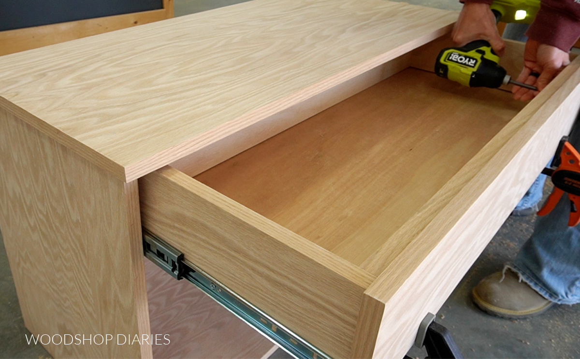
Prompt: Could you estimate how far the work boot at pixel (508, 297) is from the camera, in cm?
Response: That's 174.2 cm.

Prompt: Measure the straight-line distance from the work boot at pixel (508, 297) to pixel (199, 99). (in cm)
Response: Close to 103.6 cm.

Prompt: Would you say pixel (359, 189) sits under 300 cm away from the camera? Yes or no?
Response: yes

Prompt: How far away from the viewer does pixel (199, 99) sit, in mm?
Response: Around 1101 mm.

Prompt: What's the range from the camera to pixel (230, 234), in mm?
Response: Pixel (230, 234) sits about 946 mm away.

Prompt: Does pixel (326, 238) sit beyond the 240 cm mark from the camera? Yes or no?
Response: no

